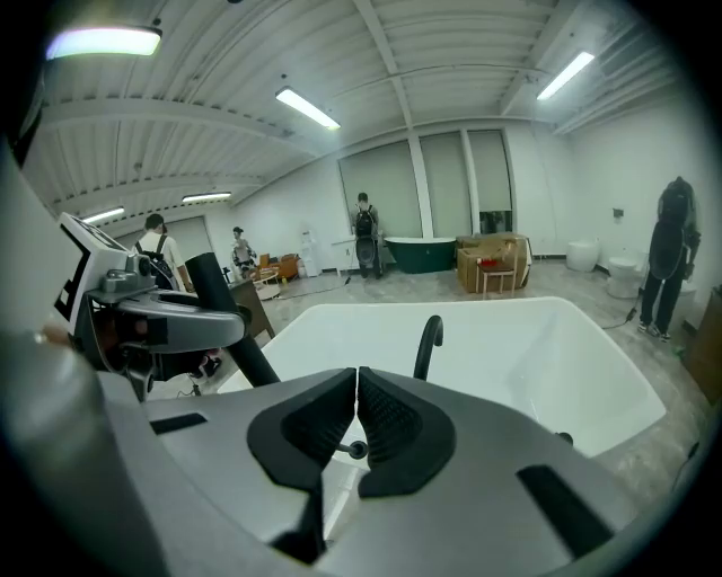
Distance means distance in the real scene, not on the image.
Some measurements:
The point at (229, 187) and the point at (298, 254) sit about 2.72 m from each other.
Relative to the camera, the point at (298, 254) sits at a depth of 4.46 m.
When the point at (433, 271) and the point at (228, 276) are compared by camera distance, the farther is the point at (433, 271).
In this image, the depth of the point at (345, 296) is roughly 2.64 m.
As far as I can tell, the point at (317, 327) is 1.02 m from the camera.
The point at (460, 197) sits 2.78 m from the camera.
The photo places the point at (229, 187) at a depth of 3.54 m.
